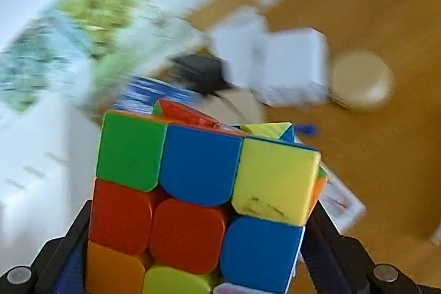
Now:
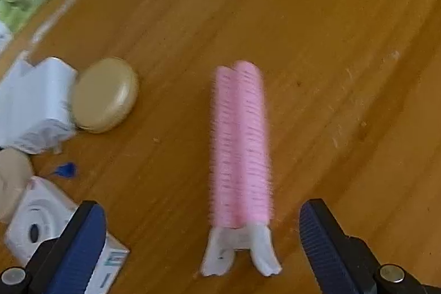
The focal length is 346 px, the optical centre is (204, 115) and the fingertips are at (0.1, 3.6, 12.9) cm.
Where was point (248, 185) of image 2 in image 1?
out of view
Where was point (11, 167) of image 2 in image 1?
[249, 109]
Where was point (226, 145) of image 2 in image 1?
out of view
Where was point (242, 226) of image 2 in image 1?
out of view
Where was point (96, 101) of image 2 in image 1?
[358, 84]
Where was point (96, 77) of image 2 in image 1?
[358, 64]
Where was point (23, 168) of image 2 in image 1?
[260, 113]
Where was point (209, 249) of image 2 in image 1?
out of view
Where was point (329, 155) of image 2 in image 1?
out of view
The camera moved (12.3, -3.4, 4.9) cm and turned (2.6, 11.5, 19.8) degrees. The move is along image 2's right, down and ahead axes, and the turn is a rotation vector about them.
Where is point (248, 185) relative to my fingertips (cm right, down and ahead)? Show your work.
In image 1: out of view, so can't triangulate
Estimated depth ≈ 14.7 cm
Right of the camera = (x − centre x) × depth / focal length = (248 − 204) × 14.7 / 346 = 1.9 cm
Down from the camera = (y − centre y) × depth / focal length = (185 − 115) × 14.7 / 346 = 3.0 cm
From the fingertips = (right, down, depth) − fingertips = (1.9, 3.0, 14.7) − (0.1, 3.6, 12.9) = (1.8, -0.6, 1.8) cm
If I closed now, would that point be between the fingertips? no
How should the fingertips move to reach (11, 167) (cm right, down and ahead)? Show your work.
In image 1: (249, 109)
Lens distortion: too large to triangulate
Estimated depth ≈ 22.2 cm
Right of the camera ≈ -14.0 cm
Down from the camera ≈ 3.8 cm
From the fingertips = (right, down, depth) − fingertips = (-14.0, 3.8, 22.2) − (0.1, 3.6, 12.9) = (-14.1, 0.2, 9.3) cm
If I closed now, would that point be between the fingertips? no
